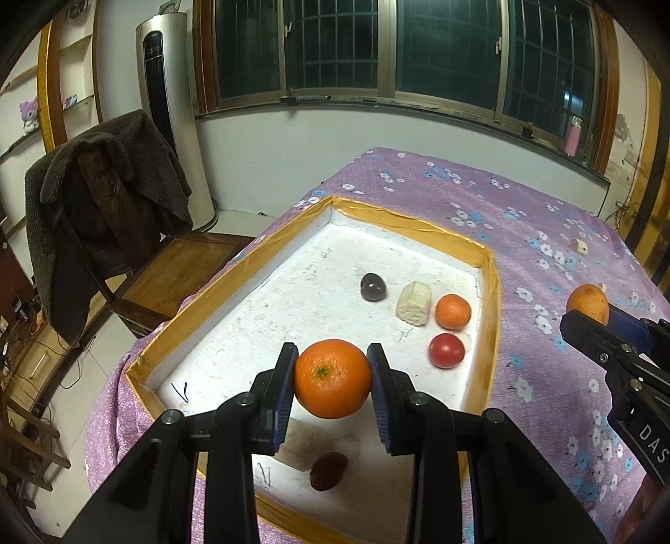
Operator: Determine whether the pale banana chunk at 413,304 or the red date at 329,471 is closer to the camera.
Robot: The red date
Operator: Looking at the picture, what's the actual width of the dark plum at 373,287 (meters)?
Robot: 0.024m
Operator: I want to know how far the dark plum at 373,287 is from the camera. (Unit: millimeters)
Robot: 232mm
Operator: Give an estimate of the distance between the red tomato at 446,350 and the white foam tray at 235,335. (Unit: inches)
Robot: 6.8in
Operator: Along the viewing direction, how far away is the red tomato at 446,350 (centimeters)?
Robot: 17.8cm
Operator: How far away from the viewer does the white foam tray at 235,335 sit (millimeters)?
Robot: 206mm
